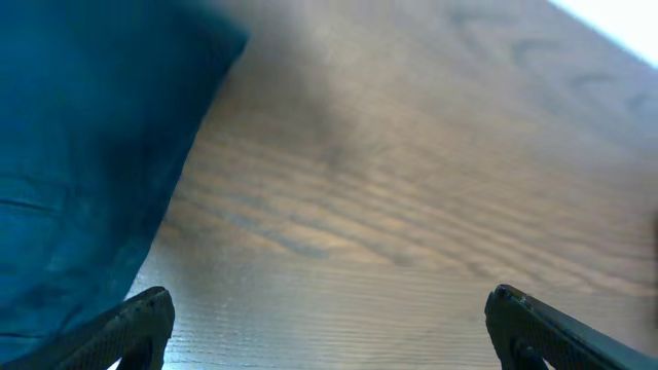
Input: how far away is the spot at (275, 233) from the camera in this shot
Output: 23.5 cm.
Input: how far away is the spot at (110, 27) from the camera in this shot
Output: 16.6 cm.
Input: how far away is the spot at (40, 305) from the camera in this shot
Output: 14.5 cm.
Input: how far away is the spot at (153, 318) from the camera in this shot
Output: 8.6 cm.
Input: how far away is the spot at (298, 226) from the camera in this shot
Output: 24.4 cm.
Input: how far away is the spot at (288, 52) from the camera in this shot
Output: 25.5 cm.
